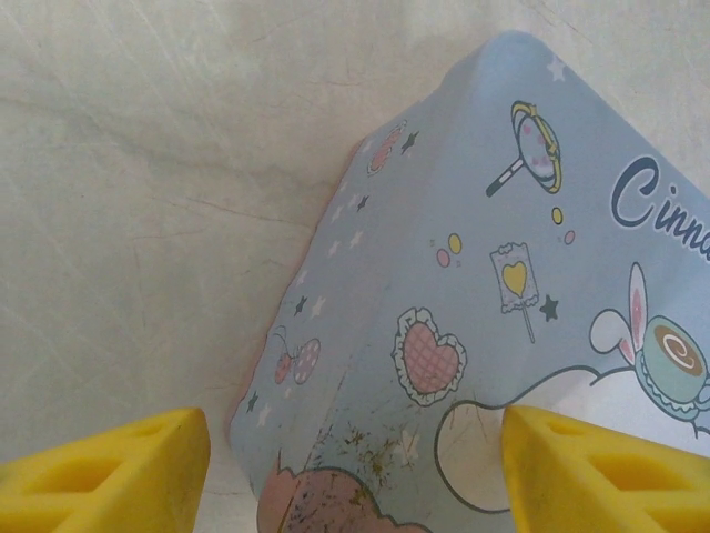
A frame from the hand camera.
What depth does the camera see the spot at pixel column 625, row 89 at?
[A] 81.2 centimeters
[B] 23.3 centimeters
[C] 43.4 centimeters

B

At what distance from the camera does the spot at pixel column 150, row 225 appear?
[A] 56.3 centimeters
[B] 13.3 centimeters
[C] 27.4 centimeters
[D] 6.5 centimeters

B

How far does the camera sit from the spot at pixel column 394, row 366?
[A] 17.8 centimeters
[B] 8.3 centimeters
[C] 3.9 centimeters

B

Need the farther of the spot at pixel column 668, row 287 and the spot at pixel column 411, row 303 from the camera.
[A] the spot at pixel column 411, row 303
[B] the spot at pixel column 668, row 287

B

